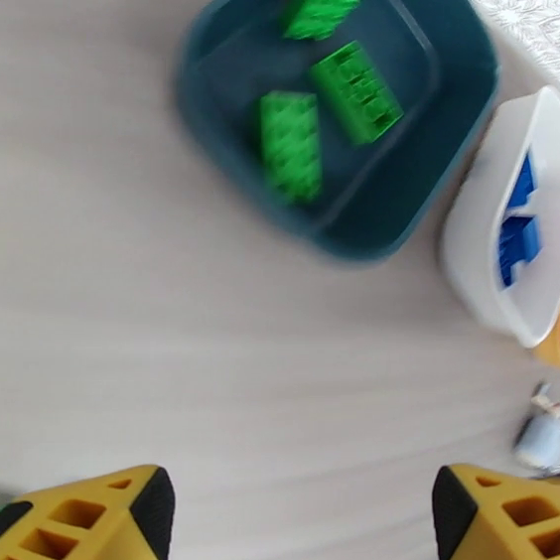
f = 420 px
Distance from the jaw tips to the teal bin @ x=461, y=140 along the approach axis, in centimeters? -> 21.5 centimeters in the pointing direction.
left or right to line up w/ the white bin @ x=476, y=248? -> Pretty sure it's right.
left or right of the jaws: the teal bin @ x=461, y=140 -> Looks like right.
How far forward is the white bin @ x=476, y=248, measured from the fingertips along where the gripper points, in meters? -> It's 0.216 meters.
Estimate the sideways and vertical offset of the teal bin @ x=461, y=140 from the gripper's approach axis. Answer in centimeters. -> The gripper should go 11.7 centimeters right and 6.1 centimeters up.
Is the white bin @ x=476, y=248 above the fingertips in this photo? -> Yes.
